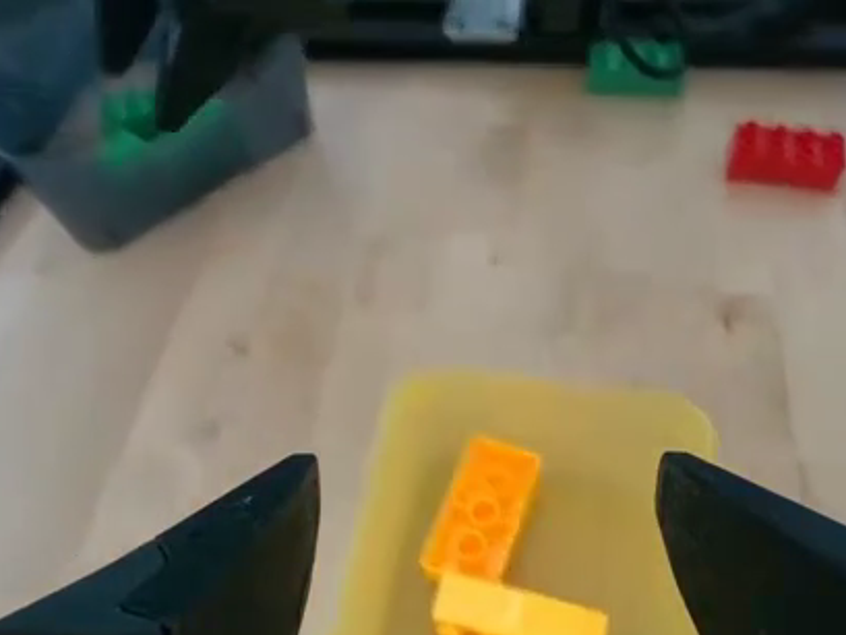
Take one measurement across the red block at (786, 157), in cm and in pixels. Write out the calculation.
Real span: about 3.2 cm
Opposite edges: (784, 184), (790, 129)
Span in the image = sqrt((790 - 784)^2 + (184 - 129)^2) = 55 px
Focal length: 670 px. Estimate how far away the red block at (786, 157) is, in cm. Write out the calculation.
Depth = focal length * real span / span in the image = 670 * 3.2 / 55 = 39.0 cm
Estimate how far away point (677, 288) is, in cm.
36.1
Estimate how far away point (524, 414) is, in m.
0.280
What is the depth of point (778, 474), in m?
0.301
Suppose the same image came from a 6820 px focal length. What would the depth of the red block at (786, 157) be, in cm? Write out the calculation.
Depth = focal length * real span / span in the image = 6820 * 3.2 / 55 = 396.8 cm
